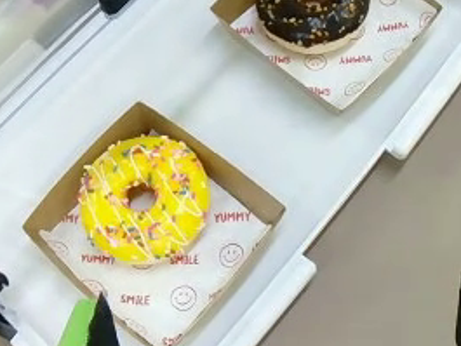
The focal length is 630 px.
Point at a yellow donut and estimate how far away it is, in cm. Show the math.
Pixel: (152, 162)
Edges: (80, 199), (209, 199)
Apparent size = 209 − 80 = 129 px
Physical size ≈ 9.1 cm
Depth = focal length × physical size / apparent size = 630 × 9.1 / 129 = 44.4 cm
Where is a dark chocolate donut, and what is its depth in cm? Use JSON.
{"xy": [310, 23], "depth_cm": 48.9}
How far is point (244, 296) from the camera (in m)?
0.414
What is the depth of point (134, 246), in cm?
41.5
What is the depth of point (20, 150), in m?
0.487
